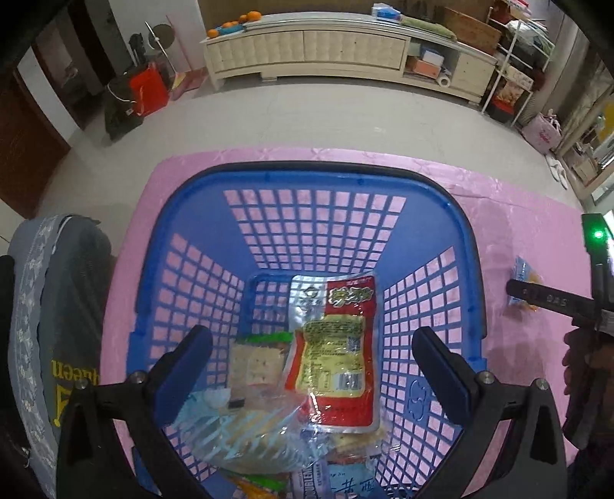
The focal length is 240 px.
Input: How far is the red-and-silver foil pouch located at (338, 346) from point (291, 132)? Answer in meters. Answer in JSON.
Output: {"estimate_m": 0.961}
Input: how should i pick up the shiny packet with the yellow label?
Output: grip it gently by an edge and lift it straight up so the packaging doesn't get squashed or torn.
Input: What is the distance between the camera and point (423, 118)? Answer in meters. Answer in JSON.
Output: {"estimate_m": 0.947}
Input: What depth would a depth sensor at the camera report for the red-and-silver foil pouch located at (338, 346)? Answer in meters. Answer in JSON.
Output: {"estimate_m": 0.178}
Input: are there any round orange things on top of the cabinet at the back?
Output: yes, there are a few sitting at the left end of it.
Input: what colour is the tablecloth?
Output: pink
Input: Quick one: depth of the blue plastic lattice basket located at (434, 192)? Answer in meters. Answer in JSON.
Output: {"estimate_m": 0.114}
